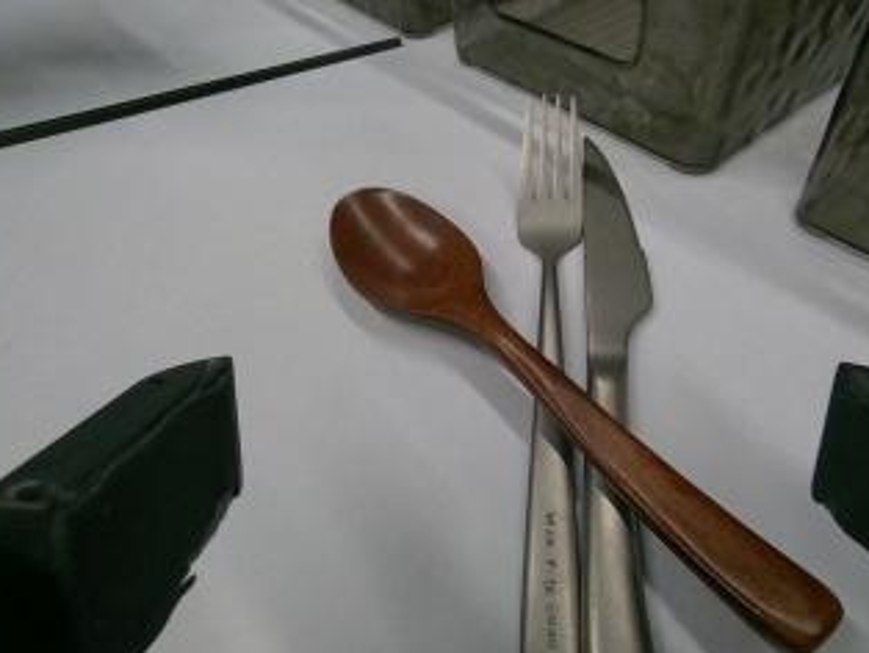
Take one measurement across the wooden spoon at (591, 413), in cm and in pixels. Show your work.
Real span ~ 17.4 cm
Endpoints: (339, 202), (838, 619)
Span in the image = sqrt((838 - 339)**2 + (619 - 202)**2) = 650 px
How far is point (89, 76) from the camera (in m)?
0.337
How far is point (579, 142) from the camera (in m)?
0.234
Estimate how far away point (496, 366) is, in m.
0.177
